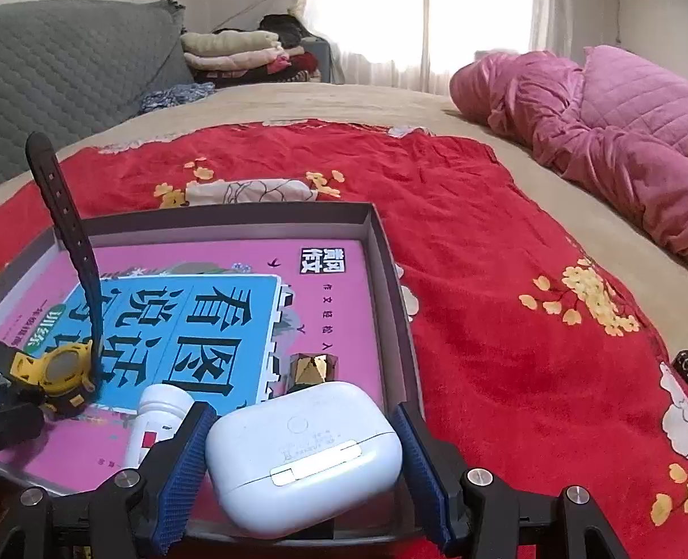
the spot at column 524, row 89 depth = 659 millimetres
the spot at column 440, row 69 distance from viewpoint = 2271 millimetres
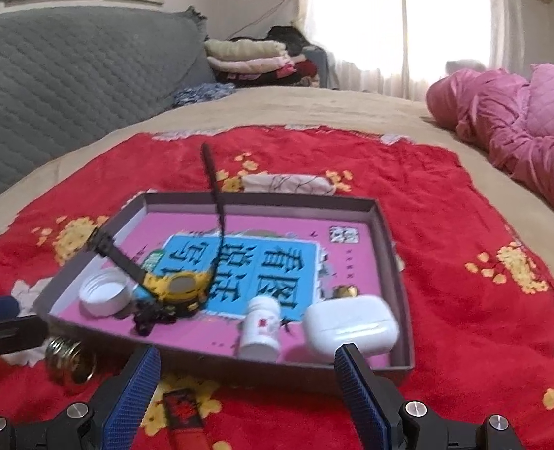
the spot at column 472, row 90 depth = 737 millimetres
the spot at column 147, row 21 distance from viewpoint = 1145 millimetres
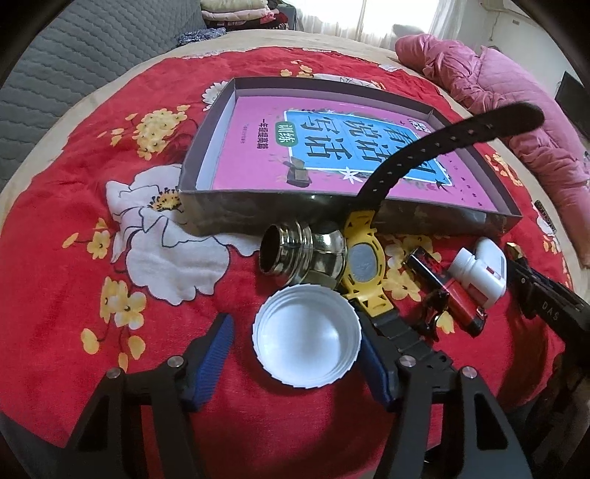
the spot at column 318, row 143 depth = 186 millimetres
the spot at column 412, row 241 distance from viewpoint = 151 millimetres
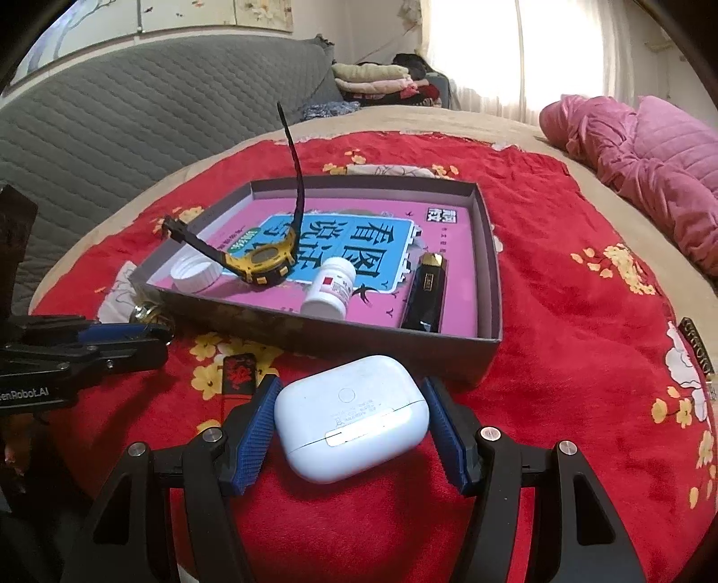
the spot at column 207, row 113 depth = 705 millimetres
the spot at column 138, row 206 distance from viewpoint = 483 millimetres
